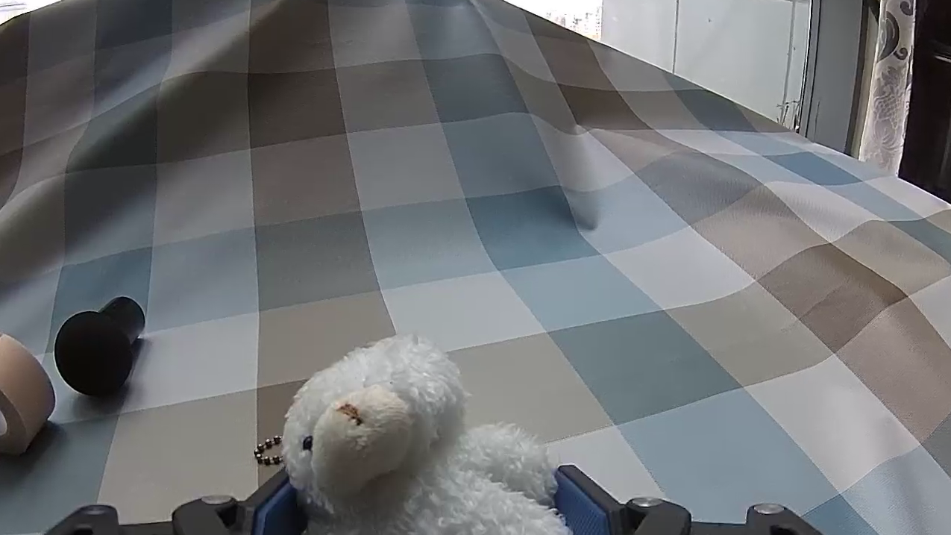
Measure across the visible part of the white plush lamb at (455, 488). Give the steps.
Actual size: about 5.9 cm
Endpoints: (308, 520), (557, 466)
Size in the image = sqrt((557 - 308)^2 + (520 - 466)^2) = 255 px
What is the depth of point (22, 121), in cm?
30.9
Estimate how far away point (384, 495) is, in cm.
11.4
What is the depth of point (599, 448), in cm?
18.2
